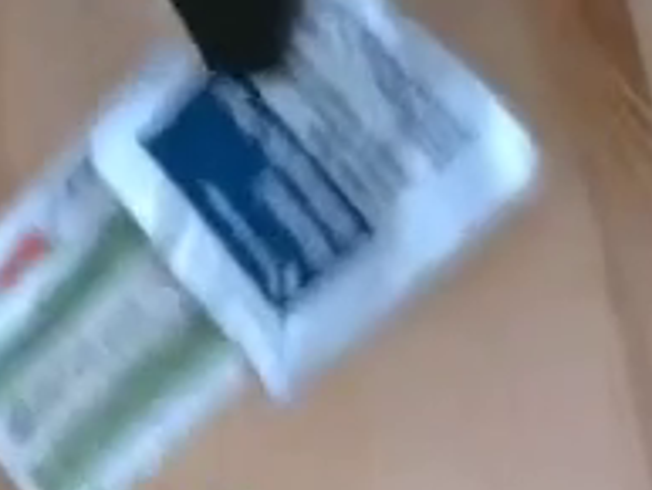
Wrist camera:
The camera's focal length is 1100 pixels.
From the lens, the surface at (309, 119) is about 6.8 inches away.
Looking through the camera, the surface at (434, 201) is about 6.4 inches away.
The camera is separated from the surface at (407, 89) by 6.7 inches.
